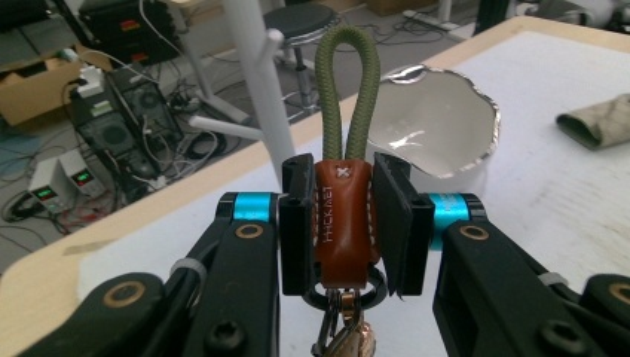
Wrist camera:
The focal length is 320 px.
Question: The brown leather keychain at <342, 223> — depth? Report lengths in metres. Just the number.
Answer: 0.097

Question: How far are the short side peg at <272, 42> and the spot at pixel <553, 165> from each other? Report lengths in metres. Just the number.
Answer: 0.352

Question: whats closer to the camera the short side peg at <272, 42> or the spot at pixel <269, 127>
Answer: short side peg at <272, 42>

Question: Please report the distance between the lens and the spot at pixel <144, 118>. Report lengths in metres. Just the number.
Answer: 1.442

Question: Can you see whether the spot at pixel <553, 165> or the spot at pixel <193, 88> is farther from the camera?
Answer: spot at pixel <193, 88>

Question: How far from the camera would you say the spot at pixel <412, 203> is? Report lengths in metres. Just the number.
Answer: 0.079

